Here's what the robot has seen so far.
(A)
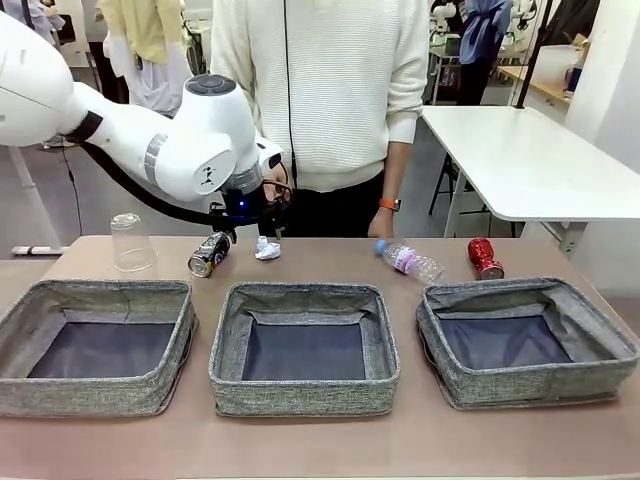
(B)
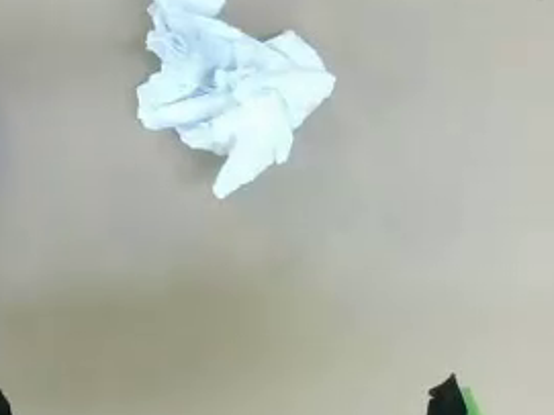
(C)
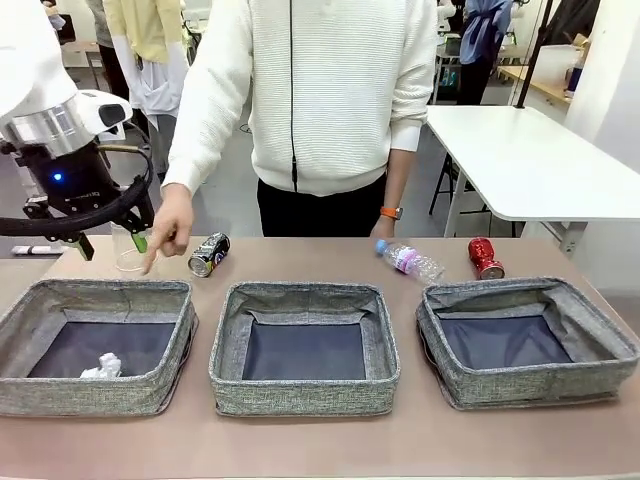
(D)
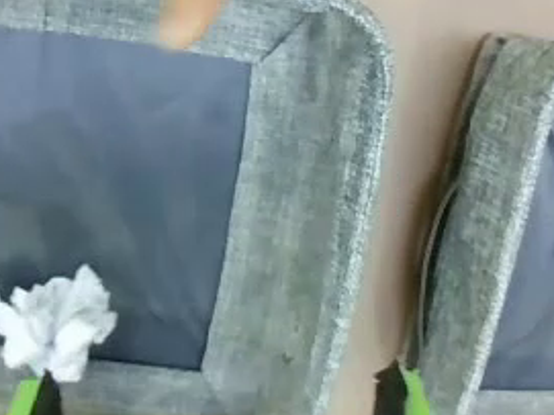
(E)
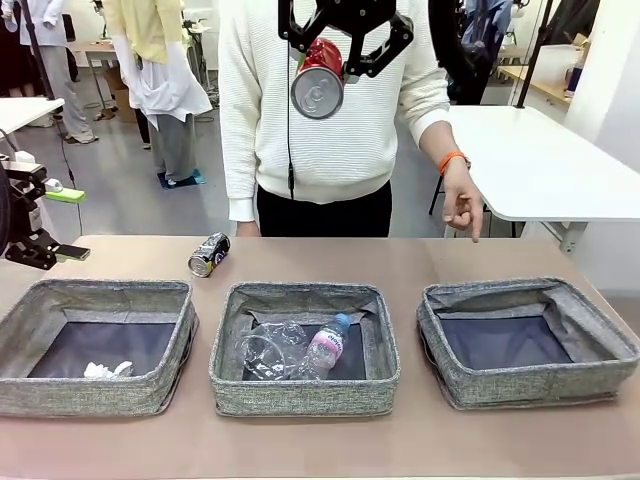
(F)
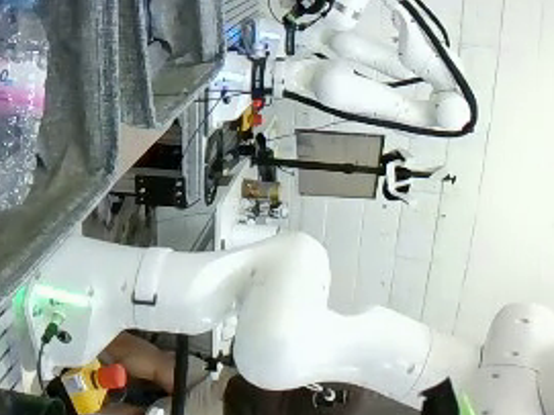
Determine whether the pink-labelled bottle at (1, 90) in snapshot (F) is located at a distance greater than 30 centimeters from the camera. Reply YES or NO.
YES.
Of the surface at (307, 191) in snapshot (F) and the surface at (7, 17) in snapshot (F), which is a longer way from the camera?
surface at (307, 191) in snapshot (F)
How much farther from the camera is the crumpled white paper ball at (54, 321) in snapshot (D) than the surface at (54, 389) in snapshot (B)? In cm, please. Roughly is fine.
9
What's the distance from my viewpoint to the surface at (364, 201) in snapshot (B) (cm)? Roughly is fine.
25
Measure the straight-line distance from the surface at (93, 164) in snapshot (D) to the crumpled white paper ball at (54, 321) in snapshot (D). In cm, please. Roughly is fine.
8
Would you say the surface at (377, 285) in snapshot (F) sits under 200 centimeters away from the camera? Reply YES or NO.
NO.
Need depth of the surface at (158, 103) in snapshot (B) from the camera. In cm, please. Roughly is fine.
23
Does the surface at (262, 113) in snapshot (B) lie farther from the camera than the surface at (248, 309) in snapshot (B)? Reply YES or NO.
NO.
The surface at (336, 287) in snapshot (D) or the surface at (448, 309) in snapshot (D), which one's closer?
surface at (336, 287) in snapshot (D)
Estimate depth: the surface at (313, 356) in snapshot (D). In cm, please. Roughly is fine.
31
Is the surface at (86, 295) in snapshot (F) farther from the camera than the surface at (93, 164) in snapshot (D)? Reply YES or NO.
YES.
